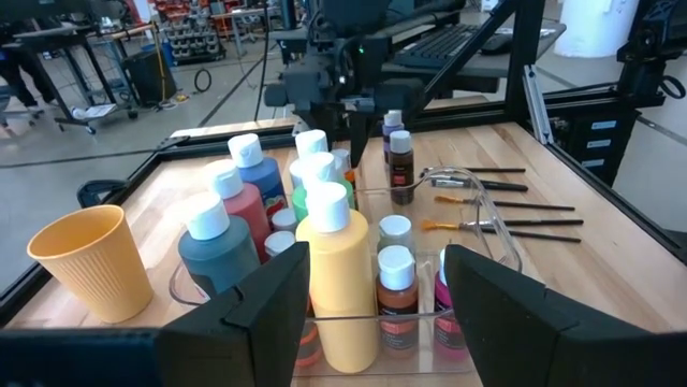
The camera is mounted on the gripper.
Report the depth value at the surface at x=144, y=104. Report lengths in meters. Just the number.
4.064
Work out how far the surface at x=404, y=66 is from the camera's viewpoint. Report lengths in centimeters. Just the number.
88.8
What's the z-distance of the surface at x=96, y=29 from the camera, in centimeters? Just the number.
352.2
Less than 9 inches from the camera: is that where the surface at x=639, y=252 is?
No.
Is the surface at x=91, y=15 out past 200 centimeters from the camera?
Yes.
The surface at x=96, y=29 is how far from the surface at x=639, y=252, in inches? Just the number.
182.0
